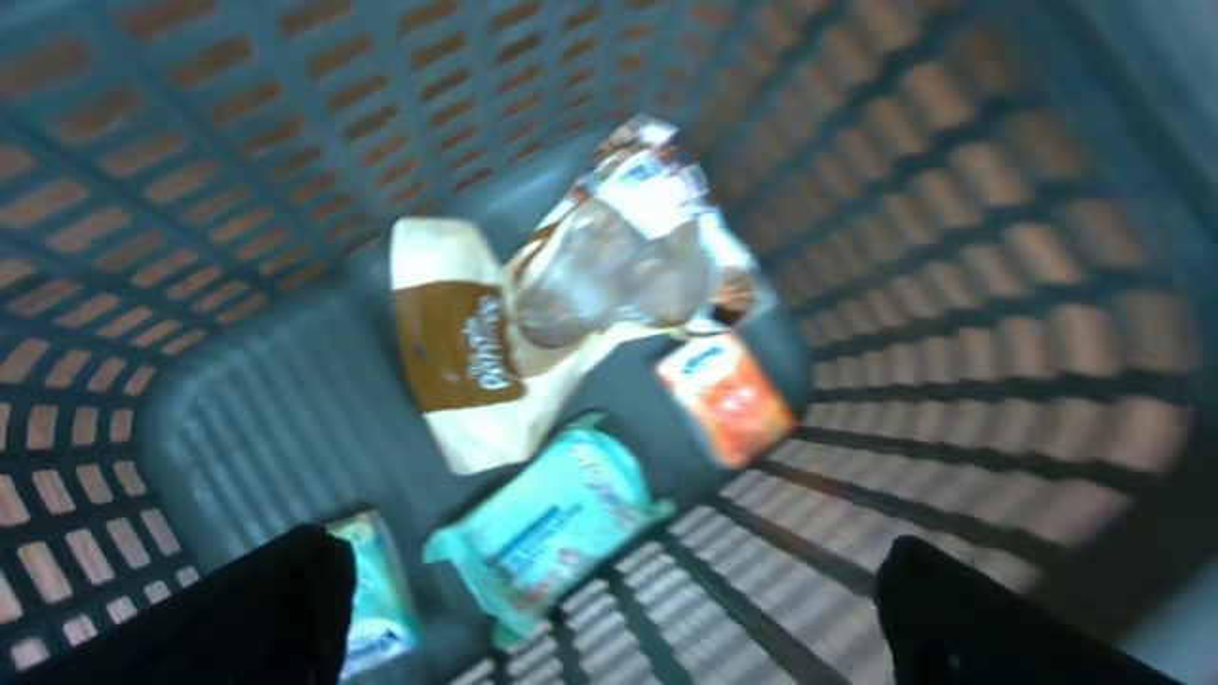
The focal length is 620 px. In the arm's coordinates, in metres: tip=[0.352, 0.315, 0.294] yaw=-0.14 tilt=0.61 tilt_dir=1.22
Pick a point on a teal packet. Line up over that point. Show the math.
Teal packet: pixel (549, 524)
Spot straight below the gripper: (539, 467)
Offset right in the picture: about 0.006 m
Offset up in the picture: about -0.030 m
Picture right, in the arm's axes = (cos(yaw), sin(yaw)) = (cos(-0.14), sin(-0.14)) = (0.990, -0.140)
Picture up, in the arm's axes = (-sin(yaw), cos(yaw)) = (0.140, 0.990)
Move = offset right * picture right + offset up * picture up = 0.006 * (0.990, -0.140) + (-0.030) * (0.140, 0.990) = (0.002, -0.031) m
Goal = tip + move = (0.352, 0.315) + (0.002, -0.031) = (0.354, 0.284) m
Distance to move = sqrt(0.002^2 + (-0.031)^2) = 0.031 m
Already lined up (within 0.02 m)? 0.031 >= 0.02, so no
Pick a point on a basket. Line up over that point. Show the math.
Basket: pixel (191, 191)
Spot straight below the gripper: (539, 467)
Offset right in the picture: about -0.140 m
Offset up in the picture: about 0.109 m
Picture right, in the arm's axes = (cos(yaw), sin(yaw)) = (cos(-0.14), sin(-0.14)) = (0.990, -0.140)
Picture up, in the arm's axes = (-sin(yaw), cos(yaw)) = (0.140, 0.990)
Move = offset right * picture right + offset up * picture up = -0.140 * (0.990, -0.140) + 0.109 * (0.140, 0.990) = (-0.123, 0.128) m
Goal = tip + move = (0.352, 0.315) + (-0.123, 0.128) = (0.229, 0.443) m
Distance to move = sqrt((-0.123)^2 + 0.128^2) = 0.178 m
Already lined up (within 0.02 m)? 0.178 >= 0.02, so no
